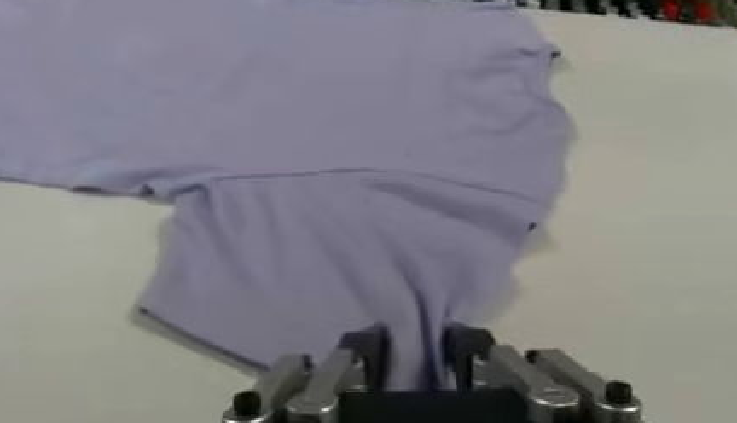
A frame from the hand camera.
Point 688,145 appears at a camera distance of 38 cm.
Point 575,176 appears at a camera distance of 34 cm.
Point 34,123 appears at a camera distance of 39 cm.
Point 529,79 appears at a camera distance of 46 cm.
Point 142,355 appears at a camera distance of 23 cm.
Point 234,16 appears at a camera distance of 57 cm.
